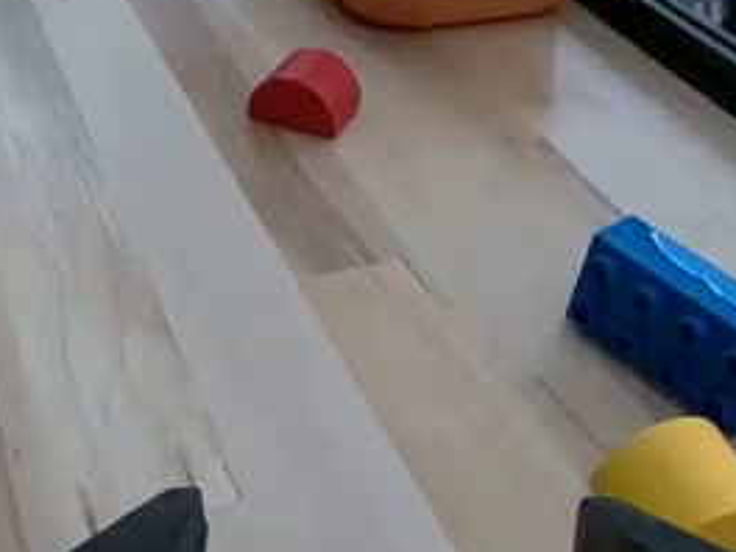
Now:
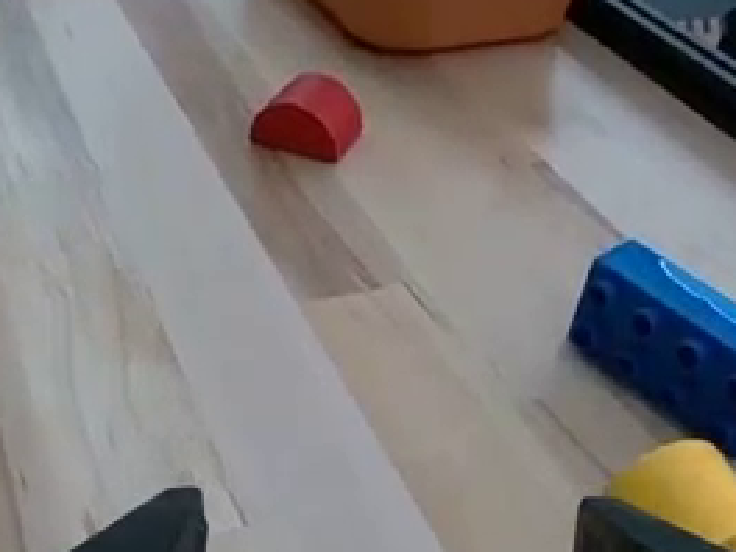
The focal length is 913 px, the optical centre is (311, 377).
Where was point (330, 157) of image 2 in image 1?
[328, 133]
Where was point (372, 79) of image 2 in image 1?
[371, 55]
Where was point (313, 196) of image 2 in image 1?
[311, 172]
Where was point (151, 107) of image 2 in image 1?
[148, 81]
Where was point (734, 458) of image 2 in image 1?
[733, 435]
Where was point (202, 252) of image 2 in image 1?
[198, 227]
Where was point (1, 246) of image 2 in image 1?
out of view
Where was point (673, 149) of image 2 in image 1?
[674, 127]
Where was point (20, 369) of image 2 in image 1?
[15, 343]
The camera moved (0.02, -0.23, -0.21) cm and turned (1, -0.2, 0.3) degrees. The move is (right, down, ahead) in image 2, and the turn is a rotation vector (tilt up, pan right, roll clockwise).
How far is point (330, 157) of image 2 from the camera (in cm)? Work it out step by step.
Same point in image 1: (328, 133)
Lens distortion: small
Corrected for the turn = (328, 133) rotated by (-1, 0.2, -0.3) degrees = (330, 150)
Shift in y = 150 - 157 = -7 px, too small to triangulate
Depth: about 35.5 cm
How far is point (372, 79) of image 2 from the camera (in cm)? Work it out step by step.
Same point in image 1: (371, 55)
Lens distortion: small
Corrected for the turn = (371, 55) rotated by (-1, 0.2, -0.3) degrees = (372, 72)
Shift in y = 72 - 79 = -7 px, too small to triangulate
Depth: about 41.4 cm
